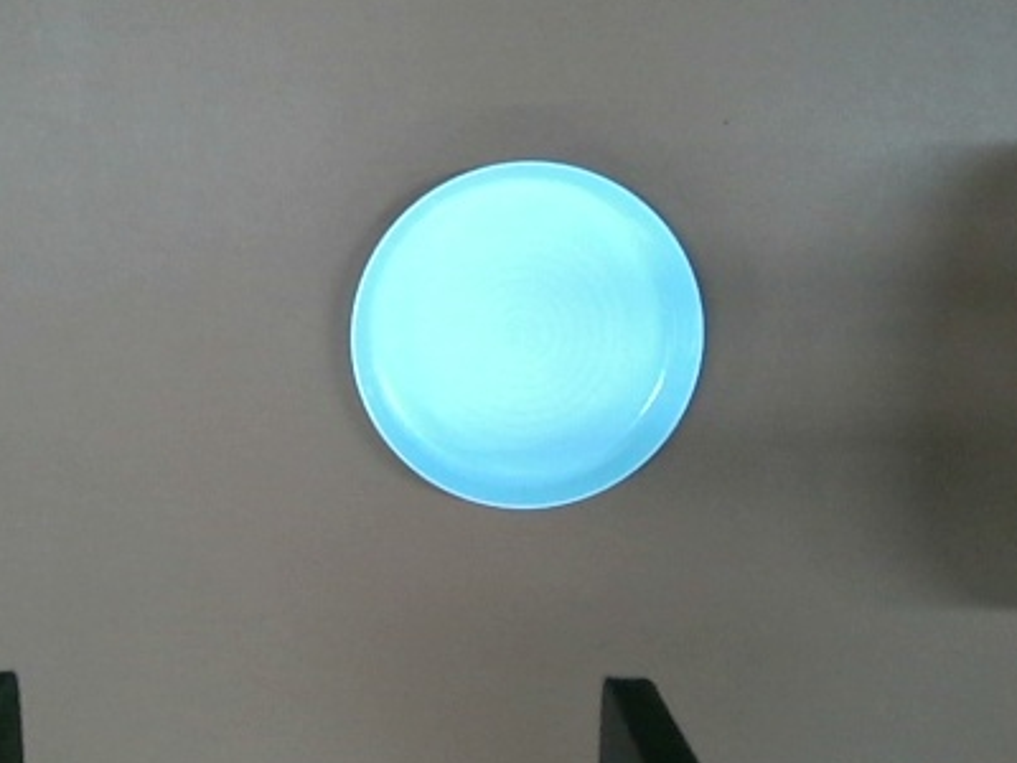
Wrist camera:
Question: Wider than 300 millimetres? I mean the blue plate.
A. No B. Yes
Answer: A

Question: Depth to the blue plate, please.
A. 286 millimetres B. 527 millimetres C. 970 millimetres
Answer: B

